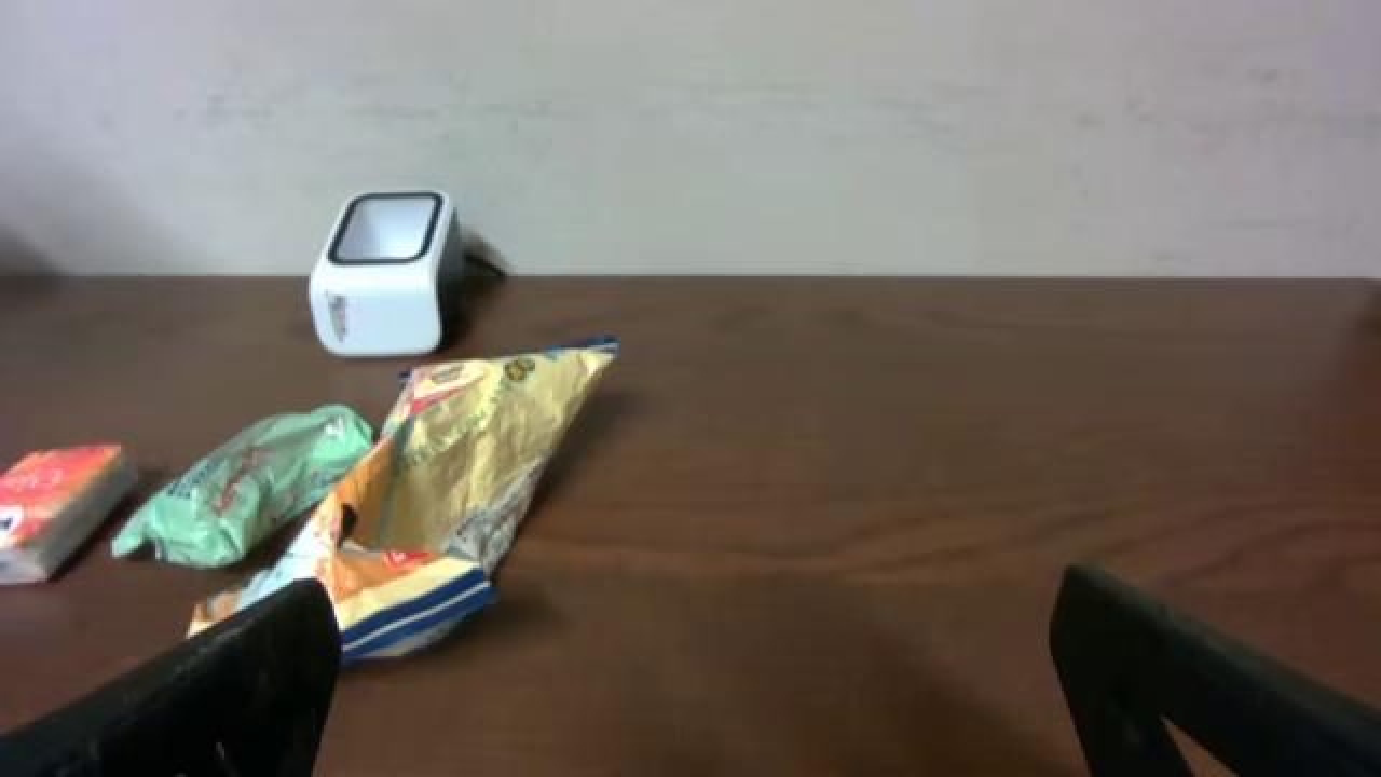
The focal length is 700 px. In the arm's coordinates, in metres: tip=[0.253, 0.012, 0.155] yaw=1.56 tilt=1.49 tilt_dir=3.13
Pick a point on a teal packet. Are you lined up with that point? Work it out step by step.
Teal packet: pixel (266, 475)
Where the gripper would land if lowered vertically: below the image
Offset right in the image ~ -0.207 m
Offset up in the image ~ 0.206 m
Image right, in the arm's axes = (cos(yaw), sin(yaw)) = (cos(1.56), sin(1.56)) = (0.011, 1.000)
Image up, in the arm's axes = (-sin(yaw), cos(yaw)) = (-1.000, 0.011)
Move = offset right * image right + offset up * image up = -0.207 * (0.011, 1.000) + 0.206 * (-1.000, 0.011) = (-0.208, -0.205) m
New position = tip + move = (0.253, 0.012) + (-0.208, -0.205) = (0.045, -0.193) m
Distance to move = sqrt((-0.208)**2 + (-0.205)**2) = 0.292 m
Lined up (within 0.02 m)? 0.292 >= 0.02, so no
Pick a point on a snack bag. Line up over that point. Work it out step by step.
Snack bag: pixel (447, 465)
Where the gripper would land if lowered vertically: below the image
Offset right in the image ~ -0.117 m
Offset up in the image ~ 0.205 m
Image right, in the arm's axes = (cos(yaw), sin(yaw)) = (cos(1.56), sin(1.56)) = (0.011, 1.000)
Image up, in the arm's axes = (-sin(yaw), cos(yaw)) = (-1.000, 0.011)
Move = offset right * image right + offset up * image up = -0.117 * (0.011, 1.000) + 0.205 * (-1.000, 0.011) = (-0.206, -0.115) m
New position = tip + move = (0.253, 0.012) + (-0.206, -0.115) = (0.047, -0.103) m
Distance to move = sqrt((-0.206)**2 + (-0.115)**2) = 0.236 m
Lined up before the move (within 0.02 m)? 0.236 >= 0.02, so no
